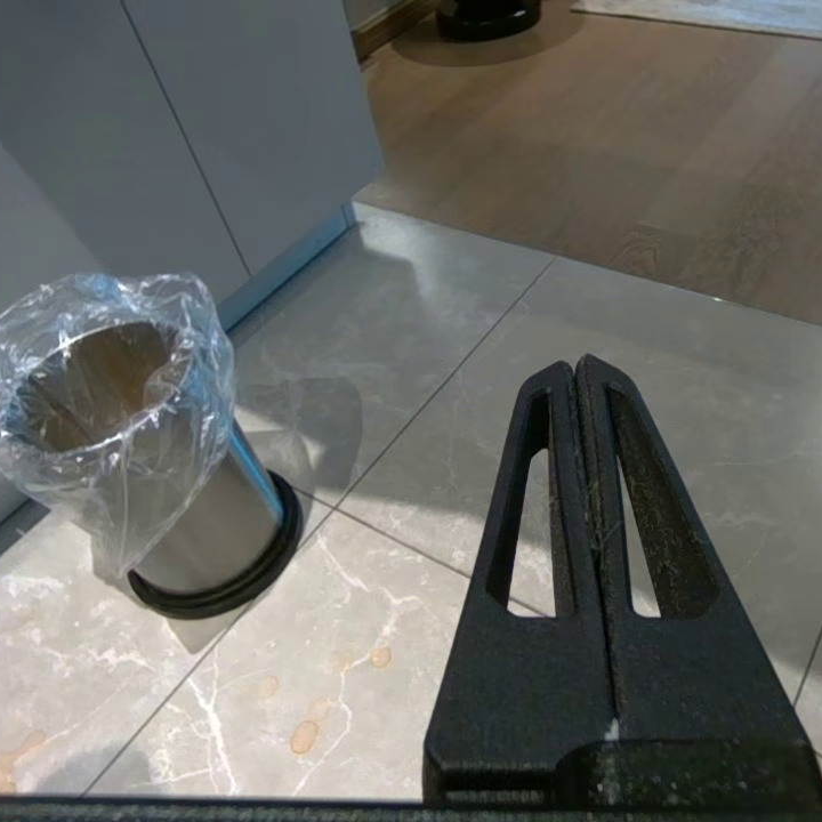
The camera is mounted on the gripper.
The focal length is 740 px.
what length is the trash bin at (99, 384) approx. 0.405 m
